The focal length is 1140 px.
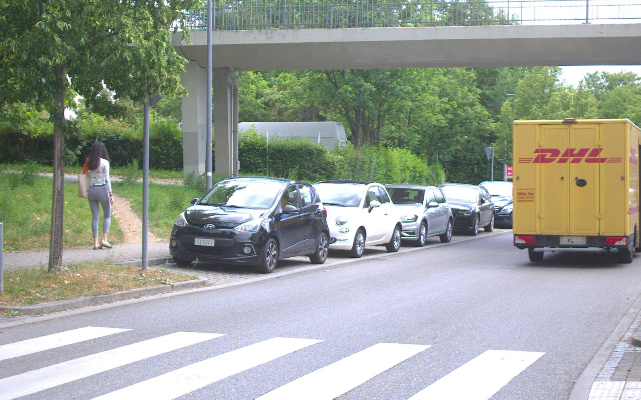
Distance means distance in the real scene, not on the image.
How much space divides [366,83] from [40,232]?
23380mm

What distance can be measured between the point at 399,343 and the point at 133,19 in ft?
18.2

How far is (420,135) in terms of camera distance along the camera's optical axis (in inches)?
2232

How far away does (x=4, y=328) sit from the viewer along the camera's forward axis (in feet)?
35.6

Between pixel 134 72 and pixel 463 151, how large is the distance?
4904cm

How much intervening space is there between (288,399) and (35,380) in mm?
1969

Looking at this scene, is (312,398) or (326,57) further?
(326,57)

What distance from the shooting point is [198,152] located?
39363 mm

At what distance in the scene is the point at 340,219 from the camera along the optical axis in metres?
22.0

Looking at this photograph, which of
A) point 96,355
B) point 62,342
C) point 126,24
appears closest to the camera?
point 96,355

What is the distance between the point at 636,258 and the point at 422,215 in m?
6.23

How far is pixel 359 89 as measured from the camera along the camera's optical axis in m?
40.9

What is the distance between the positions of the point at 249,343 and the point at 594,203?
454 inches

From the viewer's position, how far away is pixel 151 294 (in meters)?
14.0

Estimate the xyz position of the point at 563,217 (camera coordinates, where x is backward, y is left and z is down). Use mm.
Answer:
(-20507, -4384, 391)

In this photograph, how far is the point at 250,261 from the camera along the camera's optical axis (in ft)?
57.5

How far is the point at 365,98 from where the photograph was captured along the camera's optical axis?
42918 millimetres

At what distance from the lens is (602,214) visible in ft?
66.5

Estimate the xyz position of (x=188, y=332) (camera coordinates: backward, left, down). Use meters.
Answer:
(-11.05, 1.25, 1.31)

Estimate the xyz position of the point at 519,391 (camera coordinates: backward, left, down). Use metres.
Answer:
(-8.05, -1.42, 1.37)

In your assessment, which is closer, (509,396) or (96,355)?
(509,396)

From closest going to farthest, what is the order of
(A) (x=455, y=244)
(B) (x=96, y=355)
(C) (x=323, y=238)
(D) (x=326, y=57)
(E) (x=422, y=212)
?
(B) (x=96, y=355) → (C) (x=323, y=238) → (E) (x=422, y=212) → (A) (x=455, y=244) → (D) (x=326, y=57)

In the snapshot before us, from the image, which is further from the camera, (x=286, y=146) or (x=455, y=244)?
(x=286, y=146)
